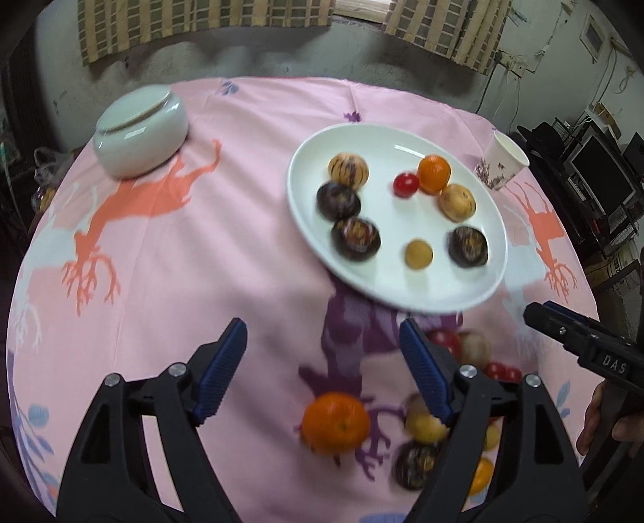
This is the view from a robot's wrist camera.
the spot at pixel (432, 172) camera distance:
25.3 cm.
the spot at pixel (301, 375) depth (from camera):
16.8 cm.
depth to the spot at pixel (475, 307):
21.7 cm.
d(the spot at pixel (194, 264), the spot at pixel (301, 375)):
12.9 cm.
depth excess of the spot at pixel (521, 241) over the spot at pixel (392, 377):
9.9 cm.
